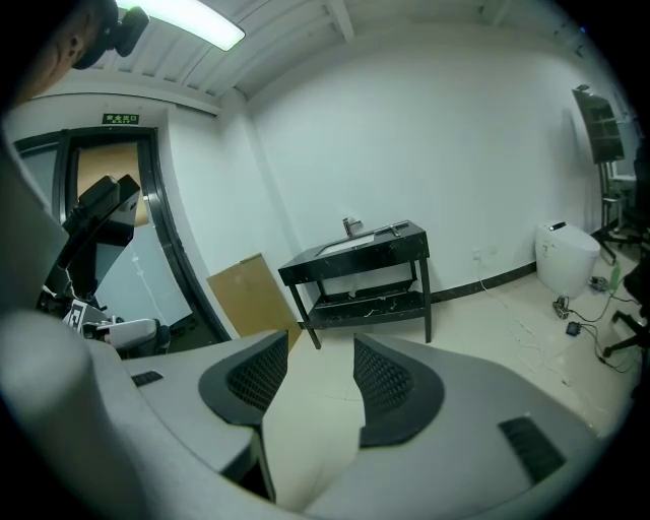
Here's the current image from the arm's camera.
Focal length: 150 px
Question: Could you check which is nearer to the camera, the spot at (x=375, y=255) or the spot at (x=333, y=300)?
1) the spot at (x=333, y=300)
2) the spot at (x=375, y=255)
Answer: 2) the spot at (x=375, y=255)

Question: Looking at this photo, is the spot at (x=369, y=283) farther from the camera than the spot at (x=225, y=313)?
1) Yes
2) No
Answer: 1) Yes

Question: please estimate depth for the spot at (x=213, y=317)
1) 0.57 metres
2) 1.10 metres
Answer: 2) 1.10 metres

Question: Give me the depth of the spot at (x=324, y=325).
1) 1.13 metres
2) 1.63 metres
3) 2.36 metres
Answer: 1) 1.13 metres

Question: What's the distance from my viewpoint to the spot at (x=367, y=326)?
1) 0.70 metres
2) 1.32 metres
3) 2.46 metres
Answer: 2) 1.32 metres

